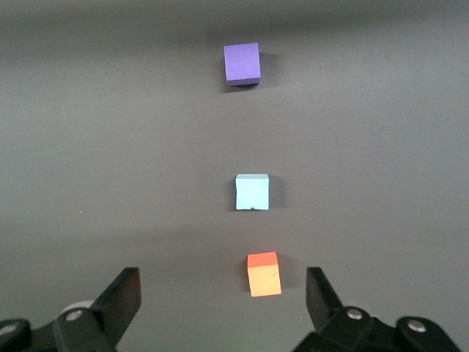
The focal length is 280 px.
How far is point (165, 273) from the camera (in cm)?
62.6
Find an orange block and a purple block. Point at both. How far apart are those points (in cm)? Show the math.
Orange block: pixel (264, 274), depth ~ 55.1 cm
Purple block: pixel (242, 64), depth ~ 50.2 cm
Difference in the image plane ~ 39.2 cm
Depth difference = 55.1 - 50.2 = 4.9 cm
Straight-line distance = sqrt(difference in the image plane**2 + depth difference**2) = sqrt(39.2**2 + 4.9**2) = 39.5 cm
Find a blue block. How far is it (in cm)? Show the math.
Location: (252, 192)
Edge pixels: (236, 192), (269, 192)
Apparent size = 269 - 236 = 33 px
Actual size ~ 6.2 cm
Depth = focal length * actual size / apparent size = 280 * 6.2 / 33 = 52.6 cm
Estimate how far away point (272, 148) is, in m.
0.573
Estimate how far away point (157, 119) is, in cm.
57.7
